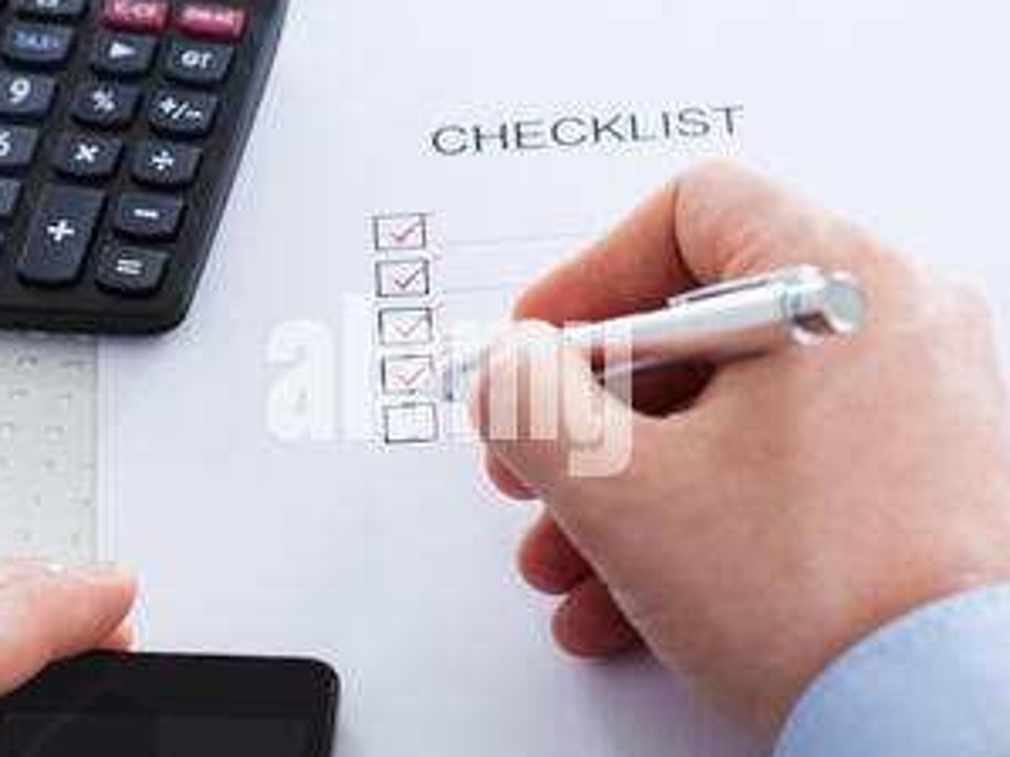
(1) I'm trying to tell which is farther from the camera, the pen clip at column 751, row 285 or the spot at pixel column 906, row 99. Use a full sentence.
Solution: Out of the pen clip at column 751, row 285 and the spot at pixel column 906, row 99, the one further from the camera is the spot at pixel column 906, row 99.
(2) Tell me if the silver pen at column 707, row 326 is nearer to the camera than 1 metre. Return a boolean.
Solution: true
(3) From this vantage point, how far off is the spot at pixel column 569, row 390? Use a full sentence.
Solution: Looking through the camera, the spot at pixel column 569, row 390 is about 0.642 metres away.
